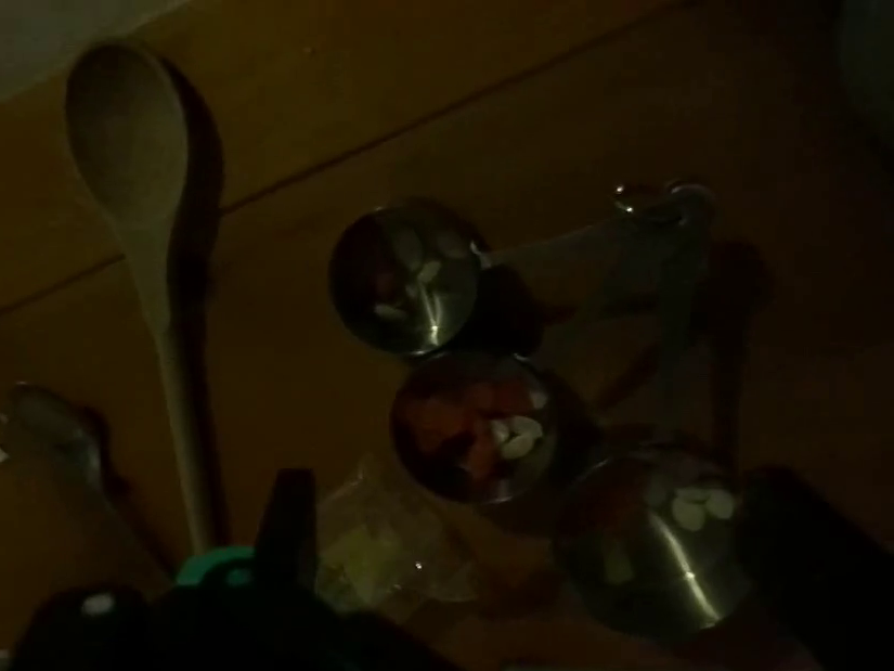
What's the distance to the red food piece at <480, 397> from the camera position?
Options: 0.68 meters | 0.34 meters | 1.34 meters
0.34 meters
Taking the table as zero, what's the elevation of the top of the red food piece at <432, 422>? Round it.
0.03 meters.
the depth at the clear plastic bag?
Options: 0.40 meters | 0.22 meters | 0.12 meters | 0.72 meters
0.40 meters
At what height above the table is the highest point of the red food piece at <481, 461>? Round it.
0.02 meters.
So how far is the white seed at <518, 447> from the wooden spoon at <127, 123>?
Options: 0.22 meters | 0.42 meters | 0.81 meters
0.22 meters
